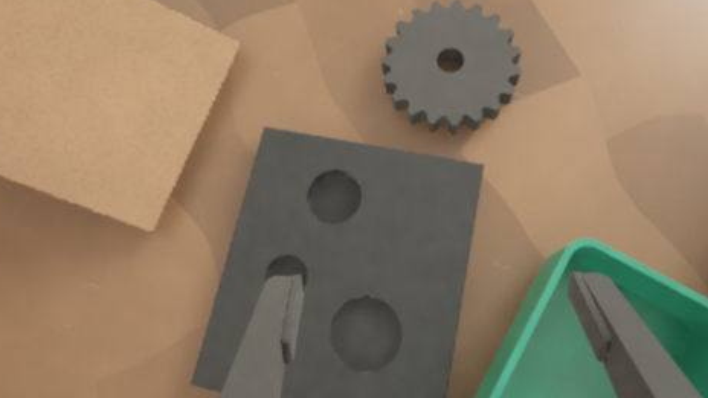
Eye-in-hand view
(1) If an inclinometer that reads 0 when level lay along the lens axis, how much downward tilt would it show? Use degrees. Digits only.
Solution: 75
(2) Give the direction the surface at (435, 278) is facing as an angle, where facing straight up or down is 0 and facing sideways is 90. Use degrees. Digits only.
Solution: 0
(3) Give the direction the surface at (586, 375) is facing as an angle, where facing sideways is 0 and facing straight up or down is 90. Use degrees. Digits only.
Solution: 90
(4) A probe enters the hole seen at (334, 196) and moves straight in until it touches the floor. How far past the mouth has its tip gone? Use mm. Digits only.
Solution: 7
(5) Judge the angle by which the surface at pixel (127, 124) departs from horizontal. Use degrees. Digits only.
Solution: 28
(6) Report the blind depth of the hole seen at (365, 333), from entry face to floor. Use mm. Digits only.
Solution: 4
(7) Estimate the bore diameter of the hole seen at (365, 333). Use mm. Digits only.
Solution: 27
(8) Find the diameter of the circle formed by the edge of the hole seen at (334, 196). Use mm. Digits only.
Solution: 22
